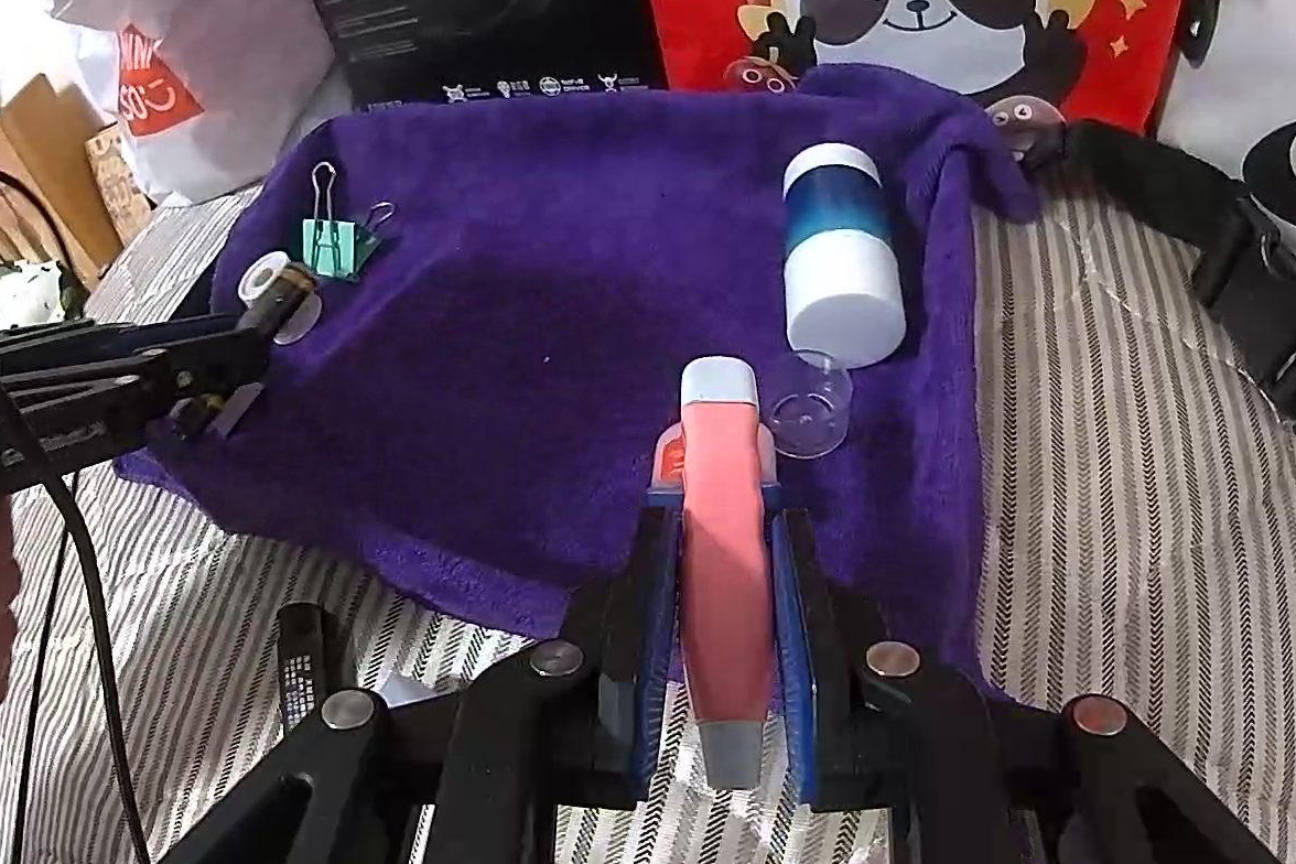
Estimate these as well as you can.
1. Which way should a wrist camera swing, right or left, to re-center its view from the pink tube @ (x=725, y=533) to the black stick @ (x=301, y=671)? Return JSON.
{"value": "left"}
2. When the wrist drifts left in the image from above the blue-and-white bottle @ (x=839, y=258), is it going toward or away from the black stick @ (x=301, y=671)? Return JSON.
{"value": "toward"}
3. Someone ordered these by distance from the lens, farthest first: the pink tube @ (x=725, y=533), then the blue-and-white bottle @ (x=839, y=258). Is that wrong or correct? Return JSON.
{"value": "wrong"}
